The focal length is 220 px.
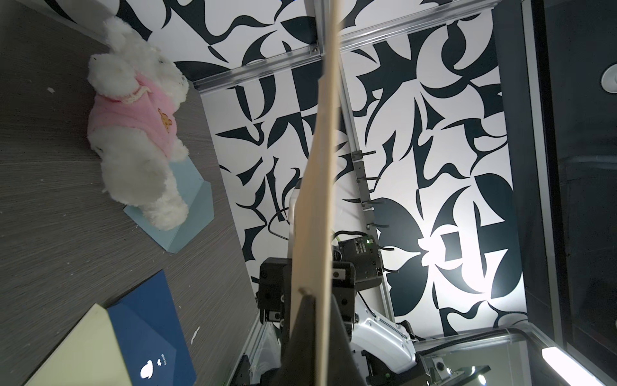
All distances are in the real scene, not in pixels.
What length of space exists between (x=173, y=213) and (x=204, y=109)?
0.493 meters

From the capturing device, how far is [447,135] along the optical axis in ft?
2.311

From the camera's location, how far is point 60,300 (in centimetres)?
25.9

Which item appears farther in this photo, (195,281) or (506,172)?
(506,172)

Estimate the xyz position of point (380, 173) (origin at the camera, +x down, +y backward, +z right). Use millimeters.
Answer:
(-37, -731, 225)

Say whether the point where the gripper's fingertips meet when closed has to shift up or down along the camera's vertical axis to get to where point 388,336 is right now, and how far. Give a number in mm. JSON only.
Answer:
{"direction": "down", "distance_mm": 199}

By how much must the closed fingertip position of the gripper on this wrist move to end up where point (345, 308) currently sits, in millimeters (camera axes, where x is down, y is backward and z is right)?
(64, -119, 31)

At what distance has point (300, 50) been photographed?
0.671 metres

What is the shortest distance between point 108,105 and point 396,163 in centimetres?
70.5

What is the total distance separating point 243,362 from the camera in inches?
22.86

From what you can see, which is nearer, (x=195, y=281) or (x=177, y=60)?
(x=195, y=281)

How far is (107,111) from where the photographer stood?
11.53 inches

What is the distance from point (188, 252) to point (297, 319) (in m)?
0.503

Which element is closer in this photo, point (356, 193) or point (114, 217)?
point (114, 217)

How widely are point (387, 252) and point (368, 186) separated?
0.233m

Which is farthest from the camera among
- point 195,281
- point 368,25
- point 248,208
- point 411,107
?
point 248,208

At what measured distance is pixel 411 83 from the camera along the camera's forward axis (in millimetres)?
693

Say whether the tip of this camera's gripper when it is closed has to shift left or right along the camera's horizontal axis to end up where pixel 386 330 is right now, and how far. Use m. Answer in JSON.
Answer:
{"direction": "right", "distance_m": 0.128}

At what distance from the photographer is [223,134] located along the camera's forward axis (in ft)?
2.447

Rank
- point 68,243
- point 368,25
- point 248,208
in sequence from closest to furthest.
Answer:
point 68,243 → point 368,25 → point 248,208

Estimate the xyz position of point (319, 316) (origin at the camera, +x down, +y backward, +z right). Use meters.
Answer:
(0.040, -0.071, 0.002)

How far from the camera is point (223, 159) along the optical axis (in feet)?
2.483

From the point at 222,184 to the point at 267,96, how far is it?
311 millimetres

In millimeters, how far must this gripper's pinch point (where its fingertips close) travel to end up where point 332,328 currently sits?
25

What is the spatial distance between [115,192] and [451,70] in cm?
86.5

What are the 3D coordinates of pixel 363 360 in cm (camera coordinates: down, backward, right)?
(33.7, -44.3, 10.2)

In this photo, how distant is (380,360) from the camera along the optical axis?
0.421 meters
